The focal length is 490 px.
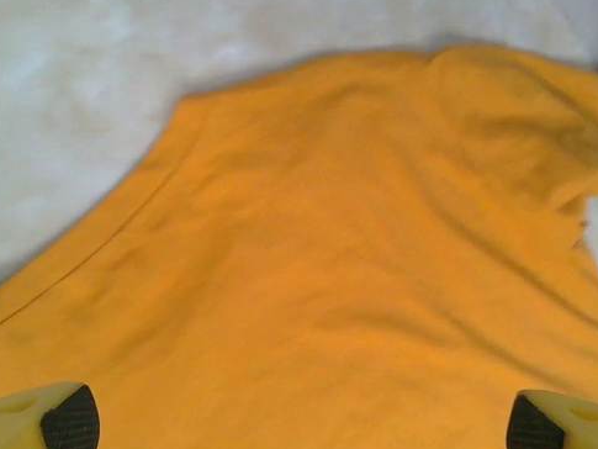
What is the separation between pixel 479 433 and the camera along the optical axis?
33.2 cm

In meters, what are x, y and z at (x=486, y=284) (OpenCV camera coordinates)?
(0.130, 0.041, 0.334)

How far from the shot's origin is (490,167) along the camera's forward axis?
1.069ft

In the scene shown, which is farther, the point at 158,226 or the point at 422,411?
the point at 422,411

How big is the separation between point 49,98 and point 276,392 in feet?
0.649

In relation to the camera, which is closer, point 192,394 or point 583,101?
point 192,394

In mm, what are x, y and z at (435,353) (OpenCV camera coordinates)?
(91, 85, 319)

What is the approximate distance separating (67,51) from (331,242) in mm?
173

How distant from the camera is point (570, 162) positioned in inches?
13.09

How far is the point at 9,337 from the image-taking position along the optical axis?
22.9 cm

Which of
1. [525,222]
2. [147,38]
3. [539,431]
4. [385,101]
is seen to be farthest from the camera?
[525,222]

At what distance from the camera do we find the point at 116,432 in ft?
0.810

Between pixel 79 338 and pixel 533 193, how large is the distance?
29.4cm

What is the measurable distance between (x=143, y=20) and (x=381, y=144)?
5.98 inches

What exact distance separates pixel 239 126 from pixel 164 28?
0.064 metres

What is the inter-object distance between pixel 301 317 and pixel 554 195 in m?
0.194

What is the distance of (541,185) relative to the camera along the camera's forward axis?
12.93 inches

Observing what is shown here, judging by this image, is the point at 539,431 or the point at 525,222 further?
the point at 525,222

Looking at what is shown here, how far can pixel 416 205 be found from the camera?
312mm

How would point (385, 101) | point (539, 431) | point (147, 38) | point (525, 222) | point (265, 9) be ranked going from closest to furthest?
point (539, 431) → point (147, 38) → point (265, 9) → point (385, 101) → point (525, 222)

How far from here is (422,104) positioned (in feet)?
1.009

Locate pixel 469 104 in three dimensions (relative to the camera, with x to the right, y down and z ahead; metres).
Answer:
(0.111, -0.078, 0.316)

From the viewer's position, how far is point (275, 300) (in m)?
0.279
